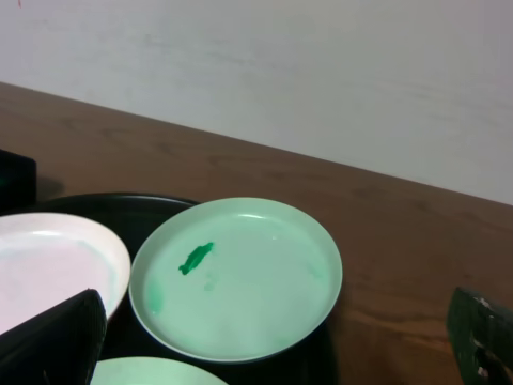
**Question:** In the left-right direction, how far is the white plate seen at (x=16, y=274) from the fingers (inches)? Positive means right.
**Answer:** -8.8

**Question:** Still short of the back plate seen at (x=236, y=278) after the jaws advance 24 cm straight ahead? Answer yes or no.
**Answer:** no

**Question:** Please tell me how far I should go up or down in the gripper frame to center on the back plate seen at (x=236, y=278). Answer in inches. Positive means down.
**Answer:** 5.4

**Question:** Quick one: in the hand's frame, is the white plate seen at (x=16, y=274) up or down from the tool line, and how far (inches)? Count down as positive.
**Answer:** 4.7

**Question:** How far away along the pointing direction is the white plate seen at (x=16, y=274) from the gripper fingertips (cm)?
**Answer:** 17.1

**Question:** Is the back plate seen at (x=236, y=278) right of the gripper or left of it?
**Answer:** left

